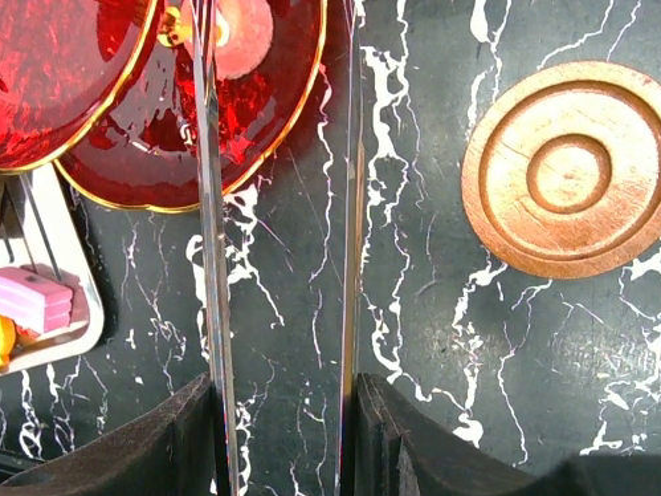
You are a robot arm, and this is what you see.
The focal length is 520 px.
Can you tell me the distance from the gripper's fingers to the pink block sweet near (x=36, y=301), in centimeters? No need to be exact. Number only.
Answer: 33
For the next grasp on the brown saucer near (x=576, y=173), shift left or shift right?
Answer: right
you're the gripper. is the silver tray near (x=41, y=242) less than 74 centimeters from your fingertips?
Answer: Yes
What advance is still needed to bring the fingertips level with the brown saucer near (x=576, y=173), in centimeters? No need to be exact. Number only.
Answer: 15
